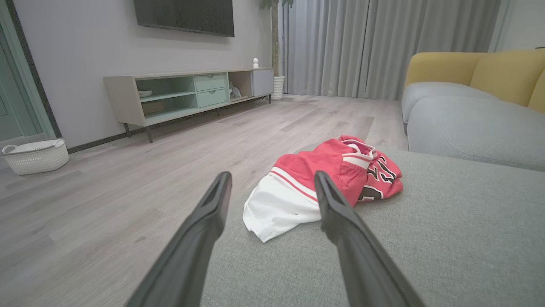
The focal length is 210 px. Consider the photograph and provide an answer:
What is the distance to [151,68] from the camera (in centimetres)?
187.7

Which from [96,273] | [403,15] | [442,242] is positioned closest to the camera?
[442,242]

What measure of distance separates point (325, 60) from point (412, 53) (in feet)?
4.241

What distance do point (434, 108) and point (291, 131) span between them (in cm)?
107.4

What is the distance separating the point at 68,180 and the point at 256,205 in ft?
4.780

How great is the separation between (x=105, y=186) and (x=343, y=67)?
3.597m

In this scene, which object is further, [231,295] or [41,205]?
[41,205]

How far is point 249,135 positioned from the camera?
1.805 m

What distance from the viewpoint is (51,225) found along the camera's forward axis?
822 millimetres

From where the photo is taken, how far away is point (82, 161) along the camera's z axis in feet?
4.596

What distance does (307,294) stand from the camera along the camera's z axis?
199 millimetres

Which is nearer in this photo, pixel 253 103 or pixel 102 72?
pixel 102 72

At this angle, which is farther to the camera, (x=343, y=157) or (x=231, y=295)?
(x=343, y=157)

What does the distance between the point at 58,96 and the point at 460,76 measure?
3.605 metres

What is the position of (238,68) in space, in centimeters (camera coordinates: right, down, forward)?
(-46.8, -130.7, 286.8)

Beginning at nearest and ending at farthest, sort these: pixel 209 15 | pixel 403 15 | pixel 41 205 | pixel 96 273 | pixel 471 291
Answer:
pixel 471 291
pixel 96 273
pixel 41 205
pixel 209 15
pixel 403 15

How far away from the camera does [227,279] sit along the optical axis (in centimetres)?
22.3

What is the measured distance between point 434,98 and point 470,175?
119.4 centimetres

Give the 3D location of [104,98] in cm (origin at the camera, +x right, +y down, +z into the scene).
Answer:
(-134.4, -51.5, 161.5)

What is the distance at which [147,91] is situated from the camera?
1693 millimetres

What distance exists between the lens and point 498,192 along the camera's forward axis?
11.59 inches

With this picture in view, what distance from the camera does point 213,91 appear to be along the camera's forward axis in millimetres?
2110

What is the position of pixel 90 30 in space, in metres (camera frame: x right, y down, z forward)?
(-1.317, -0.959, 1.423)
